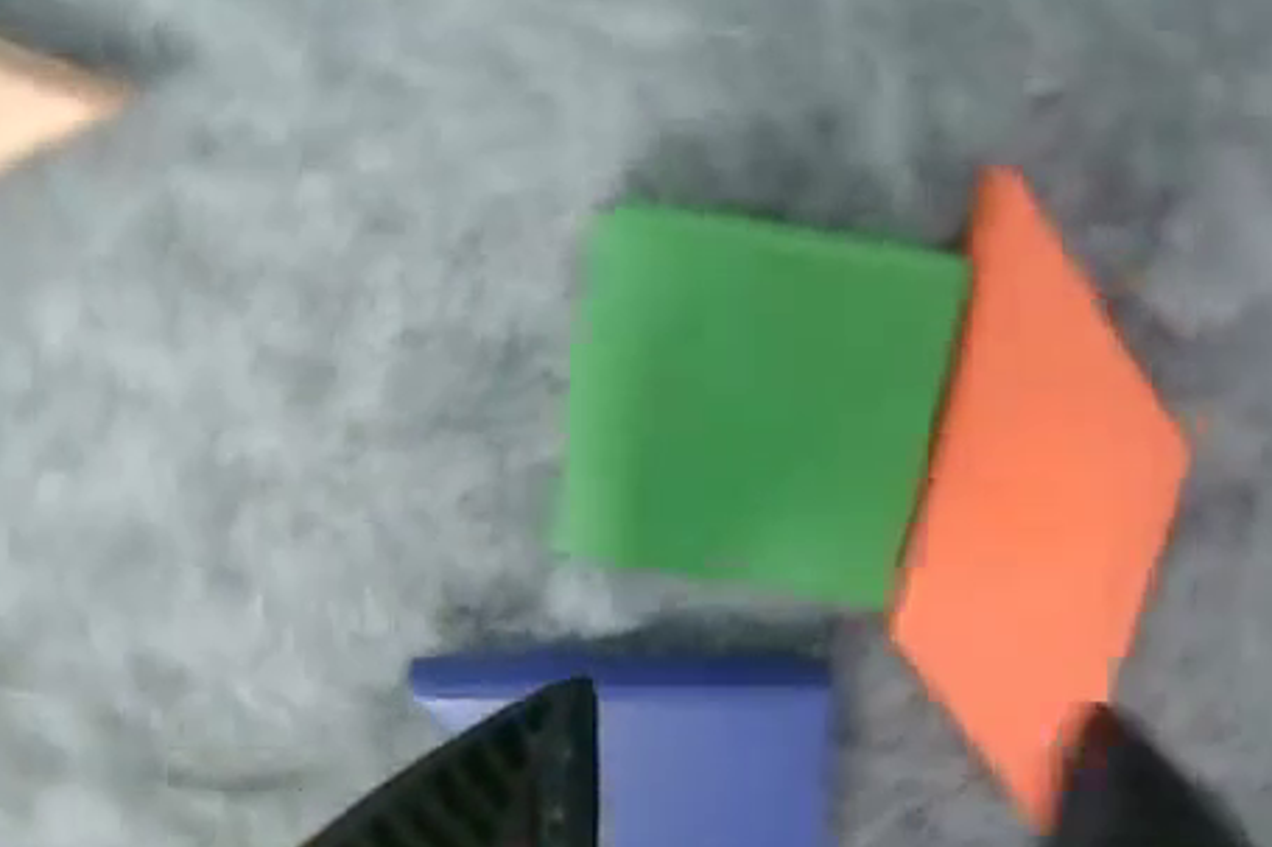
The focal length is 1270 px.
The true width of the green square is 3.6 cm.
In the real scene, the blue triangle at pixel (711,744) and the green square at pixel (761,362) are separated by 4.7 cm, point to point.
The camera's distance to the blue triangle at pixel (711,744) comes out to 14.6 cm.
